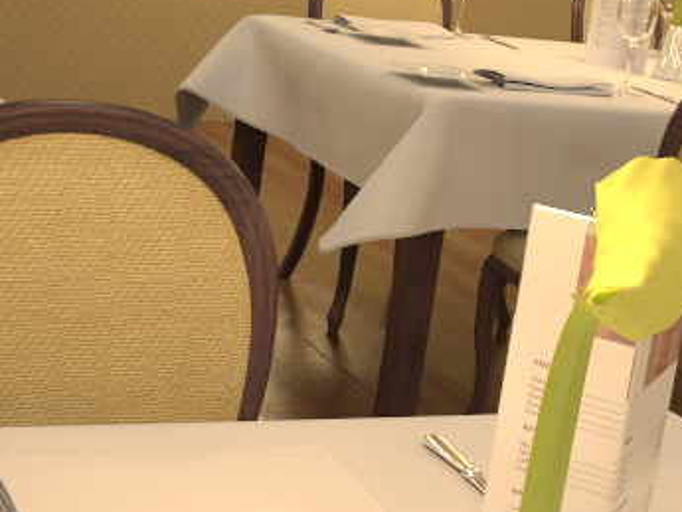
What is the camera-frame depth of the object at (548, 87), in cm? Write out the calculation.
Edge pixels: (466, 75), (613, 92)
Actual span across the line of sight ≈ 31.6 cm
Span in pixels = sqrt((613 - 466)^2 + (92 - 75)^2) = 148 px
Focal length ≈ 1750 px
Distance = focal length * actual span / span in pixels = 1750 * 31.6 / 148 = 373.6 cm
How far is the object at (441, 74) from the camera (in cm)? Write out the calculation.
Edge pixels: (394, 69), (490, 79)
Actual span across the line of sight ≈ 19.7 cm
Span in pixels = sqrt((490 - 394)^2 + (79 - 69)^2) = 97 px
Distance = focal length * actual span / span in pixels = 1750 * 19.7 / 97 = 355.4 cm
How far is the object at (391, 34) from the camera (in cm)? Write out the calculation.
Edge pixels: (353, 29), (422, 38)
Actual span across the line of sight ≈ 16.5 cm
Span in pixels = sqrt((422 - 353)^2 + (38 - 29)^2) = 70 px
Distance = focal length * actual span / span in pixels = 1750 * 16.5 / 70 = 412.5 cm
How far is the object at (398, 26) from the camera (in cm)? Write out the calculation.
Edge pixels: (331, 18), (448, 29)
Actual span across the line of sight ≈ 29.1 cm
Span in pixels = sqrt((448 - 331)^2 + (29 - 18)^2) = 118 px
Distance = focal length * actual span / span in pixels = 1750 * 29.1 / 118 = 431.6 cm
